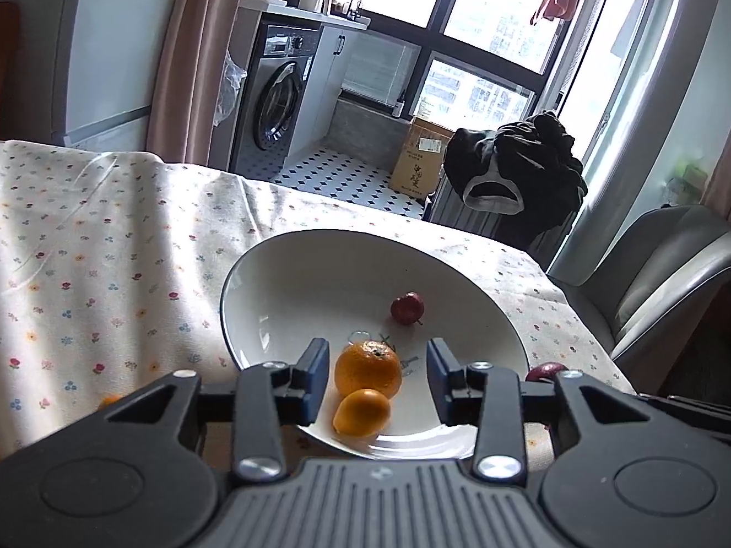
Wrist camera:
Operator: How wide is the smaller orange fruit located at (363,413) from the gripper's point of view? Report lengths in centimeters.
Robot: About 2.8 centimeters.
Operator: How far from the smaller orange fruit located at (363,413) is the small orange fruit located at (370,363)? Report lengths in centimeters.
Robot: About 3.6 centimeters.
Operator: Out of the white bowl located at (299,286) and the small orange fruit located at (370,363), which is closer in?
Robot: The small orange fruit.
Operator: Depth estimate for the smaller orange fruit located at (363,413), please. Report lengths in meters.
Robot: About 0.192 meters.
